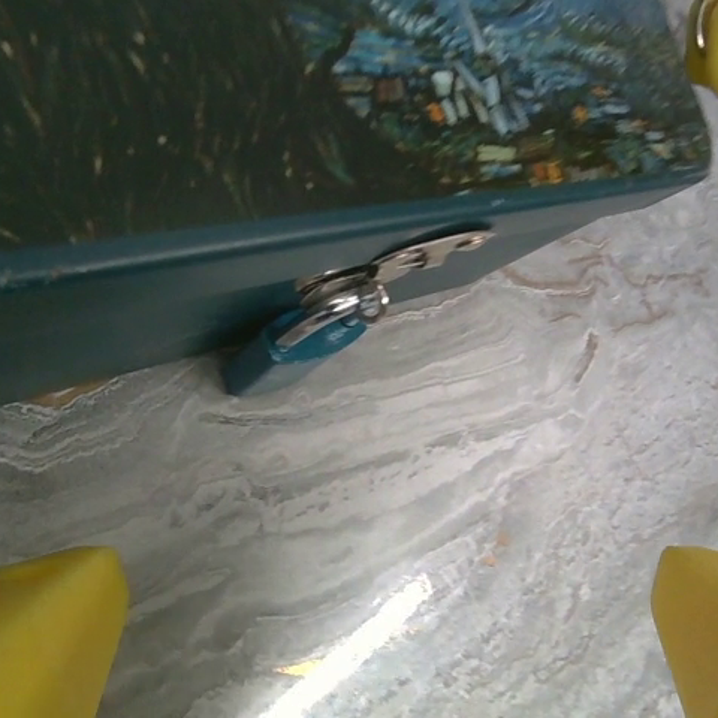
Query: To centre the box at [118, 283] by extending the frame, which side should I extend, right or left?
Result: left
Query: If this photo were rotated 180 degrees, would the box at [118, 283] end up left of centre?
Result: no
